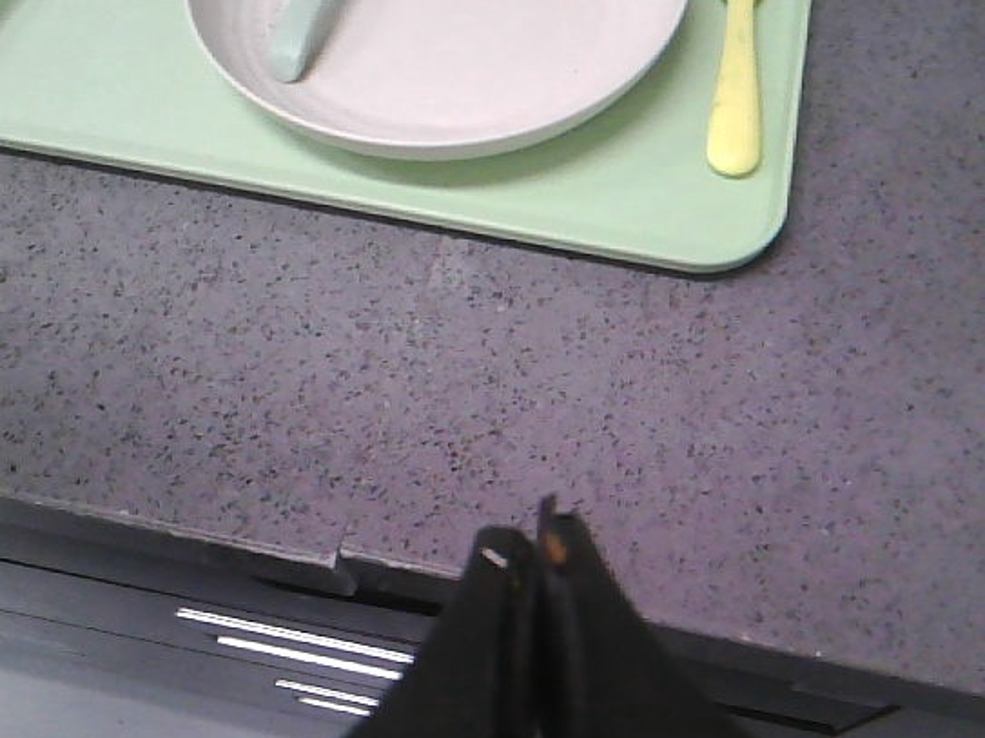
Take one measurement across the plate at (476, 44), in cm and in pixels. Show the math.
True span ≈ 19.3 cm
Edges: (204, 47), (663, 47)
Span in the image = 663 - 204 = 459 px
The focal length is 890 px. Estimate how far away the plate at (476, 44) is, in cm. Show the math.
Distance from the camera = focal length × true span / span in the image = 890 × 19.3 / 459 = 37.4 cm
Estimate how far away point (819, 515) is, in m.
0.301
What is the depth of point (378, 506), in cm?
30.5
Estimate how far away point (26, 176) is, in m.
0.377
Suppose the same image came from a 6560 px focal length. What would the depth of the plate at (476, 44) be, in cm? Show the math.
Distance from the camera = focal length × true span / span in the image = 6560 × 19.3 / 459 = 275.8 cm
